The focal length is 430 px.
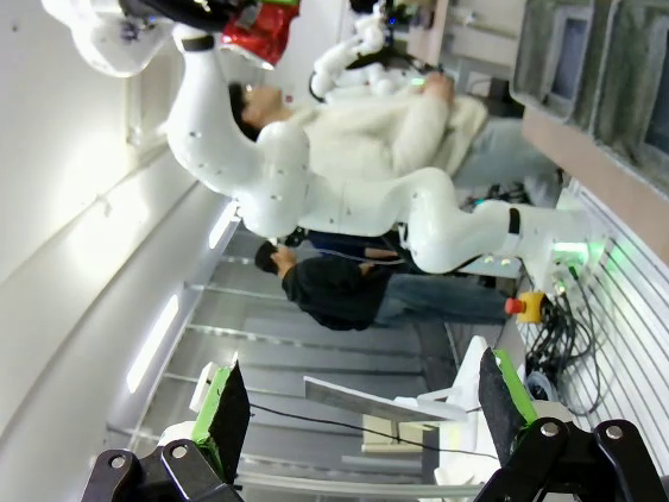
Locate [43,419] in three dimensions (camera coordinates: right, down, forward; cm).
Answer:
(-171.1, 97.6, 200.2)

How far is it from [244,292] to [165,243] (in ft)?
3.495

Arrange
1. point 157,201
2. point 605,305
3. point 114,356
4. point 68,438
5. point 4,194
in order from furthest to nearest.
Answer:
point 157,201 > point 114,356 > point 68,438 > point 4,194 > point 605,305

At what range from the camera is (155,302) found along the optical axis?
134.48 inches

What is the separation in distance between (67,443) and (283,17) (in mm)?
2849

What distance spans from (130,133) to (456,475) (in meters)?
2.883

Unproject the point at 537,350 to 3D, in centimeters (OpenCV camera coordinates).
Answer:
(48.4, 23.8, 94.4)

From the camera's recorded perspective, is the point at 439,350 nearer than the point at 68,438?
No

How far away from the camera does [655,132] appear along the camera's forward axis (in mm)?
446

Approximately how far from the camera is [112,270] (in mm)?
2774

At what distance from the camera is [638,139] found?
48.0 centimetres

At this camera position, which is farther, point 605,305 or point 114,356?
point 114,356

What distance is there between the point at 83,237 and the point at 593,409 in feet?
8.998

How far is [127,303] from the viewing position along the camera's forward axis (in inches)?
119.60

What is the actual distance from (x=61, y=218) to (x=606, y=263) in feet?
8.465

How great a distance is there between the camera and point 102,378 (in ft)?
8.707

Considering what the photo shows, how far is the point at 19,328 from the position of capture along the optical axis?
1.868 m

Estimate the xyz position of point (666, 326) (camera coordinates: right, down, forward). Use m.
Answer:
(0.537, 0.123, 0.552)

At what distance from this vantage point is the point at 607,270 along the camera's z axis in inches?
29.25

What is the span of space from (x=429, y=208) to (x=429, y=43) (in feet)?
5.543

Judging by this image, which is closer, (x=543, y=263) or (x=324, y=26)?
(x=543, y=263)

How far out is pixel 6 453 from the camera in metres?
1.641

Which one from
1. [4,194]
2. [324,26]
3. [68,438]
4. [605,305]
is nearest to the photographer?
[605,305]
